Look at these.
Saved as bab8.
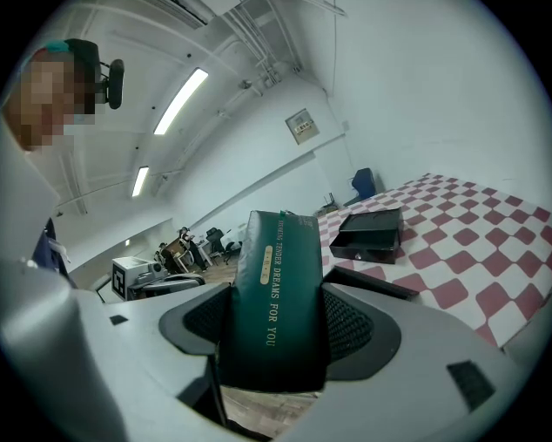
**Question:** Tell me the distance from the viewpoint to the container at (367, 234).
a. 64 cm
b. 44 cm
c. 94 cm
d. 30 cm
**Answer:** b

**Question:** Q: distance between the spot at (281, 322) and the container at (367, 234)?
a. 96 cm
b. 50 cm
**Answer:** b

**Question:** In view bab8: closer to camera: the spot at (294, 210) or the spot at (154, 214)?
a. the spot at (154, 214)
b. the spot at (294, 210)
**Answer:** b

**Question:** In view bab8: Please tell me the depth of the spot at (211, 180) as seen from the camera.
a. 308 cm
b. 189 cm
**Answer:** a

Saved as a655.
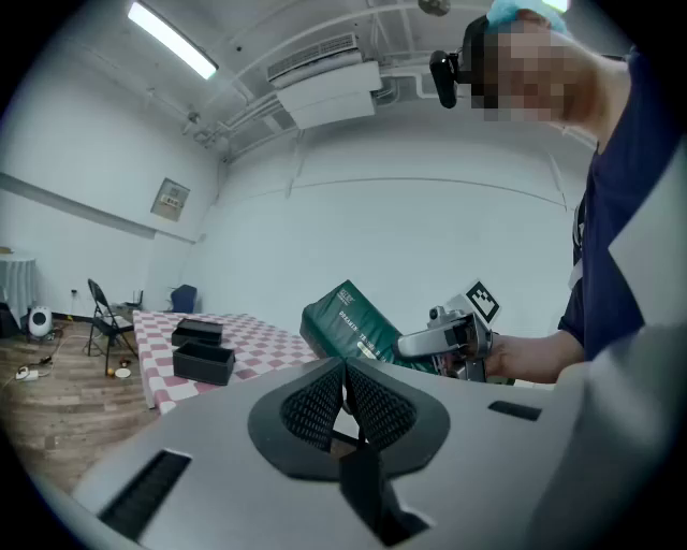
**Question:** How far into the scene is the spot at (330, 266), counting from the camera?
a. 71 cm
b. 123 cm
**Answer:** b

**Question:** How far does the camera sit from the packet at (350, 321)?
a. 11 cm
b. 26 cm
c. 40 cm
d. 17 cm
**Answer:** d

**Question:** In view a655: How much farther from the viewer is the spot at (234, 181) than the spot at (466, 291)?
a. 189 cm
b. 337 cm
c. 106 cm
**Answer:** a

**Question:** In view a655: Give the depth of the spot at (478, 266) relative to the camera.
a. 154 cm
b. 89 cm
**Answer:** b

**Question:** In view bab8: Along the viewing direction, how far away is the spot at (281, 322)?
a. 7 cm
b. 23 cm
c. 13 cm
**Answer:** a

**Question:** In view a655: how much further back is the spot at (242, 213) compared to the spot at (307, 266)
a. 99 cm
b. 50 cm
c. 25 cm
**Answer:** b

